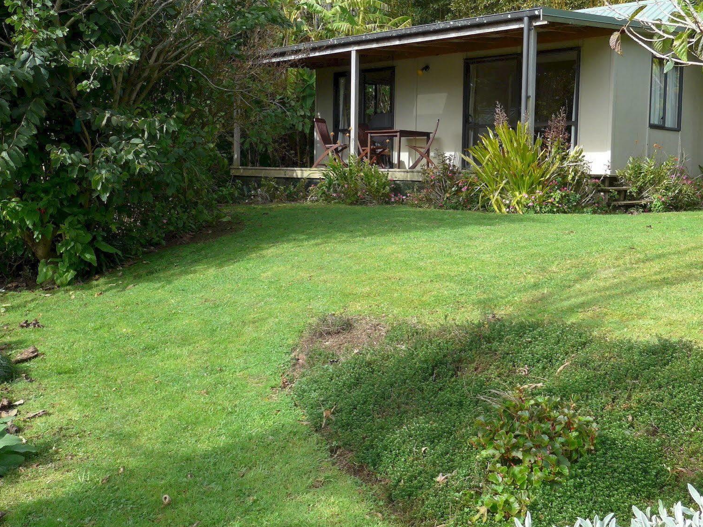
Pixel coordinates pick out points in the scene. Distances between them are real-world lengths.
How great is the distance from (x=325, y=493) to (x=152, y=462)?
0.95 metres

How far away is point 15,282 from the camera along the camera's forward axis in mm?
8066

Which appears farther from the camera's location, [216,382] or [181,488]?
[216,382]

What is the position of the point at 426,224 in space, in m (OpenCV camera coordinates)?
(0.84, -0.43, 8.53)

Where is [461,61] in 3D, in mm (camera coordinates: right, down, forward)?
(2072, -3814, 14390)

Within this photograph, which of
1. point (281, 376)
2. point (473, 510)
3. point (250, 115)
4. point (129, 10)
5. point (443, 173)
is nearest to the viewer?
point (473, 510)

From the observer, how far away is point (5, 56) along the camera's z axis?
7.18 meters

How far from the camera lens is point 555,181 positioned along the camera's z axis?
33.4ft

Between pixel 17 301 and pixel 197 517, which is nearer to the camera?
pixel 197 517

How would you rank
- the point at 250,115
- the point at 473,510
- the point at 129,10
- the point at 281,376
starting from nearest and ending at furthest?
the point at 473,510 < the point at 281,376 < the point at 129,10 < the point at 250,115

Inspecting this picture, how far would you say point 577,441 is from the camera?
3322 millimetres

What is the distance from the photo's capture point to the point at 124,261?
26.9 ft

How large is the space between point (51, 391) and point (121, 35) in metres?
3.98

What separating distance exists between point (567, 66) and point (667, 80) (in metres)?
2.01

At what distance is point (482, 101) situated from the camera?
14.2m

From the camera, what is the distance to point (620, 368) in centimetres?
396

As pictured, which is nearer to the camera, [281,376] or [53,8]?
[281,376]

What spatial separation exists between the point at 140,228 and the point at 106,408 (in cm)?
399

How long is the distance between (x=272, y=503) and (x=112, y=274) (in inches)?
193

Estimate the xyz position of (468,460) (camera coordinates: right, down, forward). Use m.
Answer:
(0.53, 0.90, 3.50)

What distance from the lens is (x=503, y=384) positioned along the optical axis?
4.06m

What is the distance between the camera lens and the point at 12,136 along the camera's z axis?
6959 mm

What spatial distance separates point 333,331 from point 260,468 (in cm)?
153
